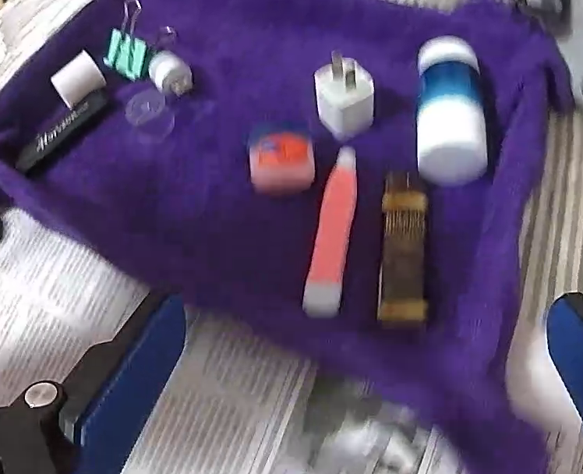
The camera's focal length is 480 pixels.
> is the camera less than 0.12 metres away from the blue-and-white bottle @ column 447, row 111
No.
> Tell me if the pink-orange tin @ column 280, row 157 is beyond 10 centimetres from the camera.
Yes.
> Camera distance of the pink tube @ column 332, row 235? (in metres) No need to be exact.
0.22 metres.
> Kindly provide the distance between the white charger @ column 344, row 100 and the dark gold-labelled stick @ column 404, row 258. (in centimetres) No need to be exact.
9 centimetres.
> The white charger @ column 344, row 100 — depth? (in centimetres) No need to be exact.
24 centimetres.
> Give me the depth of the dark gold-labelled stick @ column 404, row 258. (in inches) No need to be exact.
8 inches.
